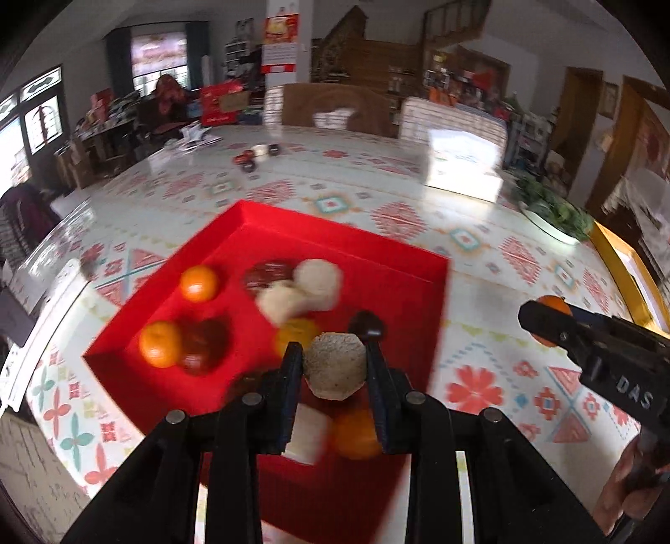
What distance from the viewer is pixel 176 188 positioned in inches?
14.26

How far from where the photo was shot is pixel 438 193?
378 mm

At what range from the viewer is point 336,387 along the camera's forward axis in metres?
0.105

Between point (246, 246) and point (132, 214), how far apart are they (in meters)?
0.250

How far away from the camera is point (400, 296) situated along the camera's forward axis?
0.221 metres

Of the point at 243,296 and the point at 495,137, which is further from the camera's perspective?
the point at 495,137

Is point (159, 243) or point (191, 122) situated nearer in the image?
point (159, 243)

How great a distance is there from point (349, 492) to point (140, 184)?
0.585 m

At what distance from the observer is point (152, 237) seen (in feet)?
0.878

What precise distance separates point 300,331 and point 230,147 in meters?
0.531

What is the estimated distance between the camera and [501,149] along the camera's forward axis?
698mm

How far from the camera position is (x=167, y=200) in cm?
33.4

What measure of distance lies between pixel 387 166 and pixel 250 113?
2.281 metres

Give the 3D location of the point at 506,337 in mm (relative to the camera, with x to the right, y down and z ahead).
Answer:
(160, 51, 196)

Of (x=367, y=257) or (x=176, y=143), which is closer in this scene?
(x=367, y=257)

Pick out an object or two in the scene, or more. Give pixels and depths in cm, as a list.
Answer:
- red tray (401,268): 23.6 cm

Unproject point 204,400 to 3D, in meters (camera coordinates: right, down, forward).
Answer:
(-0.088, 0.080, 0.146)

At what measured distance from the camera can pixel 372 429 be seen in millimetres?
118
